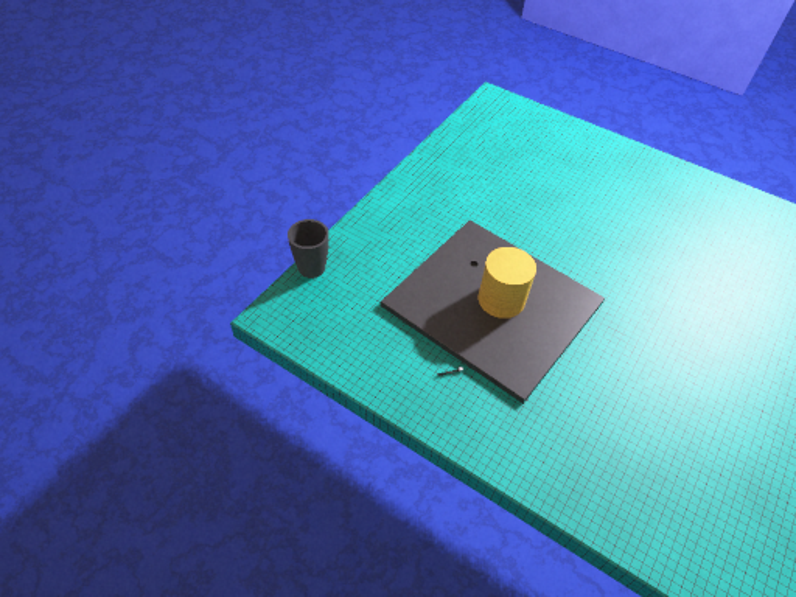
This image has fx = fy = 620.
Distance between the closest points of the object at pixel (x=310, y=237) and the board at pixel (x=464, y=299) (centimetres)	7.9
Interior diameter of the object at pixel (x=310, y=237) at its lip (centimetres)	3.9
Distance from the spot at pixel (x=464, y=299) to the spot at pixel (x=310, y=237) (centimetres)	18.9
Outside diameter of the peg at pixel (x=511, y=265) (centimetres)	5.3
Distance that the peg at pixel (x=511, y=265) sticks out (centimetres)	5.8
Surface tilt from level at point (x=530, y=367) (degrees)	0
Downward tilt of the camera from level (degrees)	52
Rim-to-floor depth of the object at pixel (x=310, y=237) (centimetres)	5.4
